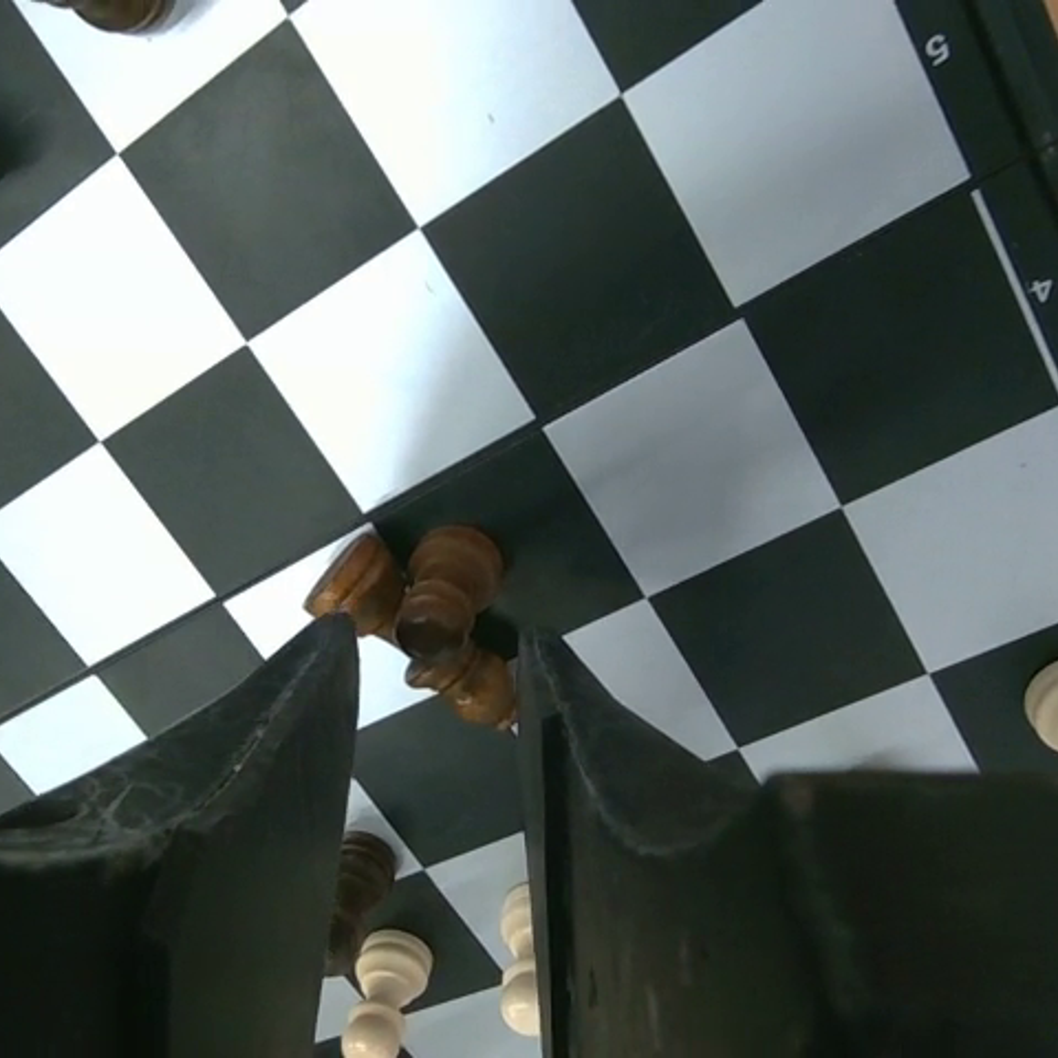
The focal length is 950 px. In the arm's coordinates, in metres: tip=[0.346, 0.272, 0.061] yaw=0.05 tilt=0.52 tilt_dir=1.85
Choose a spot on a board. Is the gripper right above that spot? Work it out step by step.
Board: at (781, 441)
Where the gripper would land: (435, 632)
Error right in the picture ≈ 0.053 m
Error up in the picture ≈ 0.027 m
Picture right, in the arm's axes = (cos(yaw), sin(yaw)) = (cos(0.05), sin(0.05)) = (0.999, 0.050)
Picture up, in the arm's axes = (-sin(yaw), cos(yaw)) = (-0.050, 0.999)
Move = error right · picture right + error up · picture up = 0.053 · (0.999, 0.050) + 0.027 · (-0.050, 0.999) = (0.052, 0.030) m
Goal = tip + move = (0.346, 0.272) + (0.052, 0.030) = (0.398, 0.302) m
Distance to move = √(0.052² + 0.030²) = 0.060 m
Lined up (within 0.02 m)? 0.060 ≥ 0.02, so no
